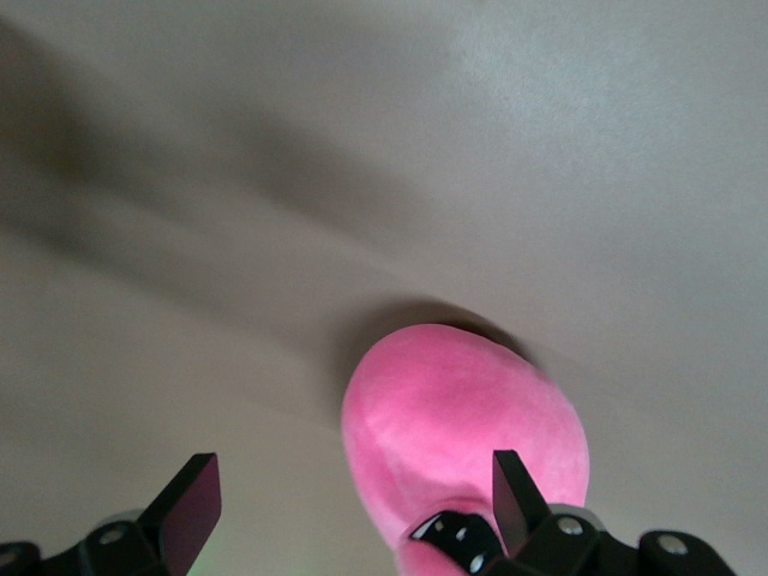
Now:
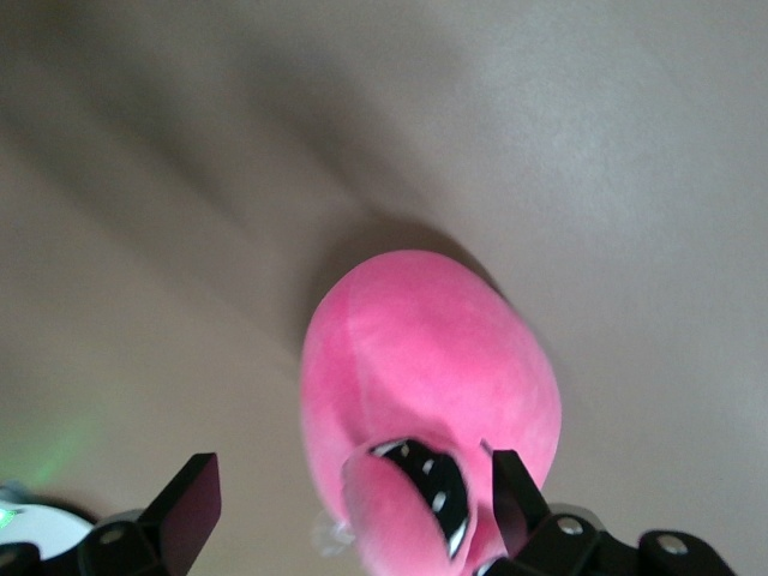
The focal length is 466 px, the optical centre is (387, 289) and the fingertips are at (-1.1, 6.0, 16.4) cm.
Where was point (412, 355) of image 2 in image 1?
[424, 436]
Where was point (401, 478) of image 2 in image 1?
[439, 556]
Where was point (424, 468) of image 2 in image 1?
[457, 536]
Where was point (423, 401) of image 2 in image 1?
[445, 472]
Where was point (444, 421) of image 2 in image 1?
[469, 482]
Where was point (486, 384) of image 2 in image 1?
[494, 438]
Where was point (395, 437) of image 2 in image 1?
[430, 513]
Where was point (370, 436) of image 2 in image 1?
[413, 512]
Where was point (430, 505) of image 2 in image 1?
[468, 571]
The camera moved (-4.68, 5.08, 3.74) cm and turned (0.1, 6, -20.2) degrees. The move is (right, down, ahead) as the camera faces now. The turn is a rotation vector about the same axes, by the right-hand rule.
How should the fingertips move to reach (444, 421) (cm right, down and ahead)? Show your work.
Same point in image 1: (469, 482)
Lens distortion: small
Without the rotation = (469, 482) rotated by (-0.1, -6, 20.2) degrees = (349, 490)
Shift in x = 349 − 444 = -95 px
Pixels from centre = 349 − 387 = -38 px
Depth = (focal length × move right − pixels from centre × move ahead) ÷ shift = (466 × (-4.68) − (-38) × 3.74) ÷ (-95) = (-2180.88 − (-142.12)) ÷ (-95) = -2038.76 ÷ (-95) = 21.5 cm
Right of the camera = (x − centre x) × depth ÷ focal length = (444 − 387) × 21.5 ÷ 466 = 2.6 cm
Down from the camera = (y − centre y) × depth ÷ focal length = (421 − 289) × 21.5 ÷ 466 = 6.1 cm
From the fingertips = (right, down, depth) − fingertips = (2.6, 6.1, 21.5) − (-1.1, 6.0, 16.4) = (3.7, 0.1, 5.1) cm
Between the fingers? no
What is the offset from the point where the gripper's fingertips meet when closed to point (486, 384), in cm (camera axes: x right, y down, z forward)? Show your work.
Same point in image 1: (494, 438)
Lens distortion: small
Without the rotation = (494, 438) rotated by (-0.1, -6, 20.2) degrees = (388, 456)
Shift in x = 388 − 486 = -98 px
Pixels from centre = 388 − 387 = 1 px
Depth = (focal length × move right − pixels from centre × move ahead) ÷ shift = (466 × (-4.68) − 1 × 3.74) ÷ (-98) = (-2180.88 − 3.74) ÷ (-98) = -2184.62 ÷ (-98) = 22.3 cm
Right of the camera = (x − centre x) × depth ÷ focal length = (486 − 387) × 22.3 ÷ 466 = 4.7 cm
Down from the camera = (y − centre y) × depth ÷ focal length = (384 − 289) × 22.3 ÷ 466 = 4.5 cm
From the fingertips = (right, down, depth) − fingertips = (4.7, 4.5, 22.3) − (-1.1, 6.0, 16.4) = (5.8, -1.5, 5.9) cm
Between the fingers? no
